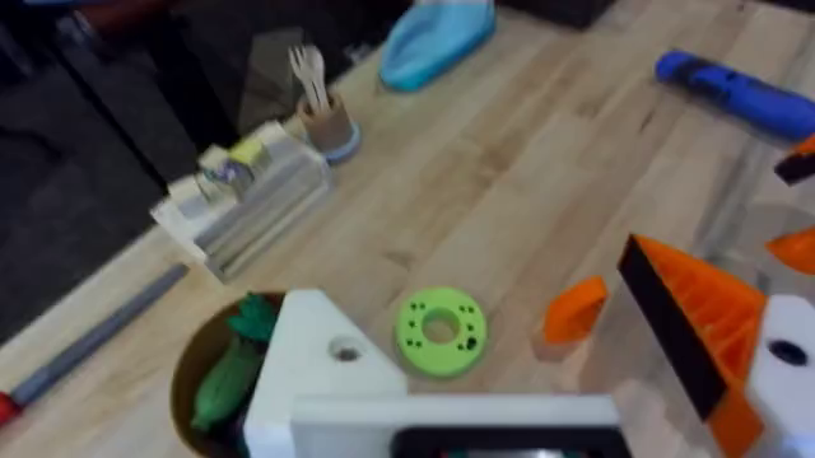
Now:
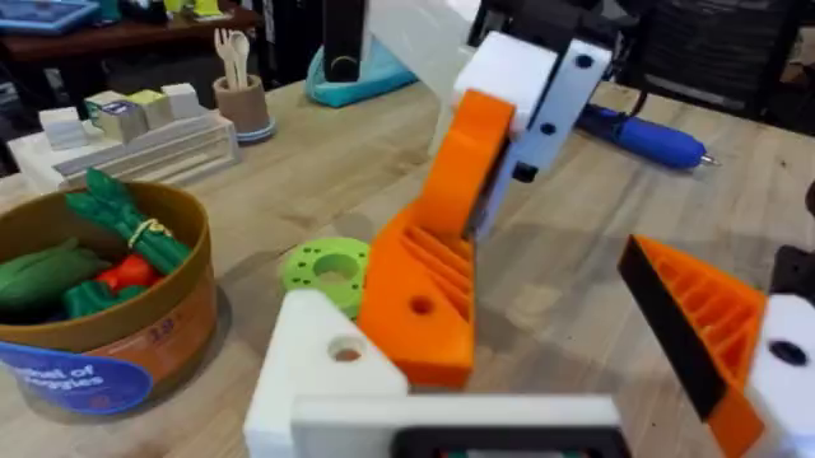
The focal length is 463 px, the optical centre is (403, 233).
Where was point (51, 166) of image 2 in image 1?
[191, 239]
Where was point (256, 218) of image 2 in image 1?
[361, 258]
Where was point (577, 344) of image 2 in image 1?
[664, 390]
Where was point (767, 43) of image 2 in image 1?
out of view
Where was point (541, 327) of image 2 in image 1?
[630, 372]
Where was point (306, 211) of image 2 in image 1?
[403, 246]
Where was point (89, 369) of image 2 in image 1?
out of view
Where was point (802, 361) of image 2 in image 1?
on the gripper
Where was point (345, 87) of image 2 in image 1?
[420, 70]
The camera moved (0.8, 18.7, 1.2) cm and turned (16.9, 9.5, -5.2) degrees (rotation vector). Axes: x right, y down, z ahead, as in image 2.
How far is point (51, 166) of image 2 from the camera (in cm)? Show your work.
In image 1: (191, 239)
Lens distortion: small
Corrected for the turn = (191, 239) rotated by (-16.9, -9.5, 5.2) degrees = (70, 362)
Shift in y = 362 − 166 = 196 px
Pixels from centre = 362 − 233 = 129 px
Depth = (focal length × move down − pixels from centre × move ahead) / shift = (463 × 18.7 − 129 × 1.2) / 196 = (8658.1 − 154.8) / 196 = 8503.3 / 196 = 43.4 cm
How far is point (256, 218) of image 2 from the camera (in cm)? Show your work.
In image 1: (361, 258)
Lens distortion: small
Corrected for the turn = (361, 258) rotated by (-16.9, -9.5, 5.2) degrees = (267, 397)
Shift in y = 397 − 218 = 179 px
Pixels from centre = 397 − 233 = 164 px
Depth = (focal length × move down − pixels from centre × move ahead) / shift = (463 × 18.7 − 164 × 1.2) / 179 = (8658.1 − 196.8) / 179 = 8461.3 / 179 = 47.3 cm
